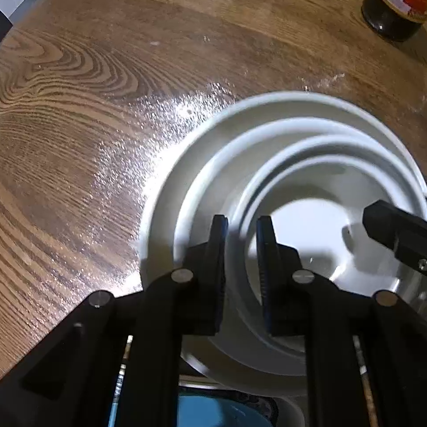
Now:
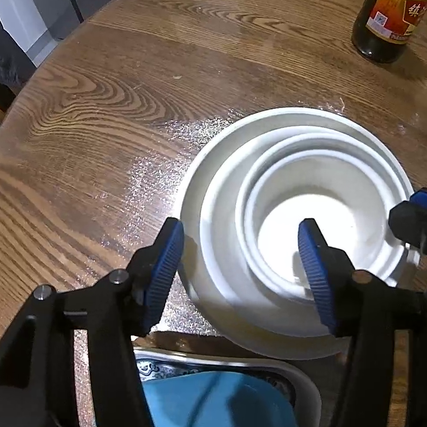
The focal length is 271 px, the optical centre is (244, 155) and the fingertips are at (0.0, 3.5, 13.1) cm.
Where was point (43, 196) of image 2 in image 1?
[5, 186]
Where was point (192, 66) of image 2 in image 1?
[174, 30]
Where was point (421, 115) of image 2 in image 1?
out of view
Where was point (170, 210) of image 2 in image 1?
[141, 208]
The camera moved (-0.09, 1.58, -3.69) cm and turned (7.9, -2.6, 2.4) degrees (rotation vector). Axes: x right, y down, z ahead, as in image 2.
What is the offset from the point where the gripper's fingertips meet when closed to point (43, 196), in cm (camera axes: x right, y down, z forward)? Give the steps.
Match in image 1: (5, 186)
Lens distortion: noticeable, but triangulation still works here
Corrected for the turn = (5, 186) rotated by (-7.9, 2.6, -2.4) degrees = (22, 233)
Disparity in y = 233 − 196 = 37 px
Pixels from centre = 233 − 155 = 78 px
Depth = (focal length × move down − pixels from centre × move ahead) ÷ disparity = (271 × 1.58 − 78 × (-3.69)) ÷ 37 = (428.18 − (-287.82)) ÷ 37 = 716 ÷ 37 = 19.4 cm
Right of the camera ≈ -18.1 cm
Down from the camera ≈ 3.7 cm
Offset = (right, down, depth) − fingertips = (-18.1, 3.7, 19.4) − (0.0, 3.5, 13.1) = (-18.1, 0.2, 6.3) cm
If I closed now, would that point be between the fingertips? no
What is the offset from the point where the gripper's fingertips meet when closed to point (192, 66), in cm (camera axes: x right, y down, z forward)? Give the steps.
Match in image 1: (174, 30)
Lens distortion: too large to triangulate
Depth ≈ 24.9 cm
Right of the camera ≈ -5.0 cm
Down from the camera ≈ -8.7 cm
Offset = (right, down, depth) − fingertips = (-5.0, -8.7, 24.9) − (0.0, 3.5, 13.1) = (-5.0, -12.2, 11.8) cm
If I closed now, would that point be between the fingertips? no
